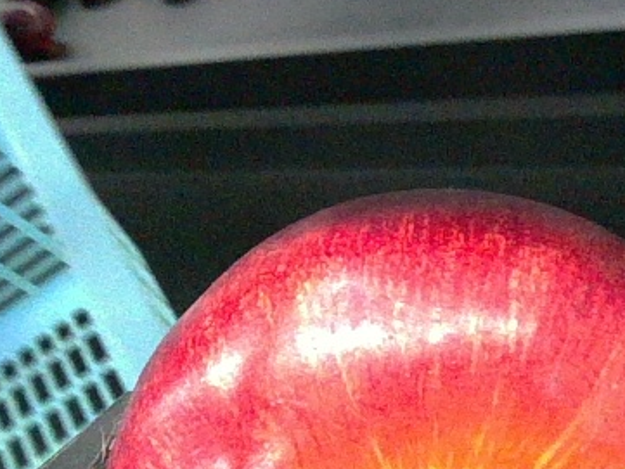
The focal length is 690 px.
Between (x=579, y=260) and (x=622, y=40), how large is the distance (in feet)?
2.168

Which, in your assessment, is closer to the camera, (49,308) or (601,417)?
(601,417)

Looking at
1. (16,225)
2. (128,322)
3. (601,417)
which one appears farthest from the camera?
(16,225)

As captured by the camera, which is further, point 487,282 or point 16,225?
point 16,225

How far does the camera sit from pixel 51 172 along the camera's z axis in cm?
24.5

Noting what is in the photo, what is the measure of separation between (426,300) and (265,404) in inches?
0.67

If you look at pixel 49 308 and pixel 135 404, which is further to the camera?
pixel 49 308

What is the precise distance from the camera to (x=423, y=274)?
0.204ft

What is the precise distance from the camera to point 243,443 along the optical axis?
61 mm

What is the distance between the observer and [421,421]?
0.193 ft

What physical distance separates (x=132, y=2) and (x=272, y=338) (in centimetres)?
110.6

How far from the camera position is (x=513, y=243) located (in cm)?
6.4

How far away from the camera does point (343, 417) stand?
0.060 meters

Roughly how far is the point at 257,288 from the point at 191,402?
0.012 metres

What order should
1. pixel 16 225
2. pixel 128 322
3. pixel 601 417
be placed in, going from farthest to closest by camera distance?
1. pixel 16 225
2. pixel 128 322
3. pixel 601 417

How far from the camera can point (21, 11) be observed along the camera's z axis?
1.032 m

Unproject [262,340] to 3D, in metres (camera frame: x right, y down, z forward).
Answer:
(-0.005, 0.010, 0.064)

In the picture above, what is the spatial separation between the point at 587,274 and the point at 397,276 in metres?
0.018

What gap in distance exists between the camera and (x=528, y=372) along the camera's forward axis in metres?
0.058

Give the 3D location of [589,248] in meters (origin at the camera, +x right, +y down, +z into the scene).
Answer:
(0.027, 0.001, 0.066)

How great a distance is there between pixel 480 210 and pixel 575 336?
0.016 meters

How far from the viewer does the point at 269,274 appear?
0.068 m

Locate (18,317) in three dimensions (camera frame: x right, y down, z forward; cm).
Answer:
(-17.8, 5.1, 42.9)
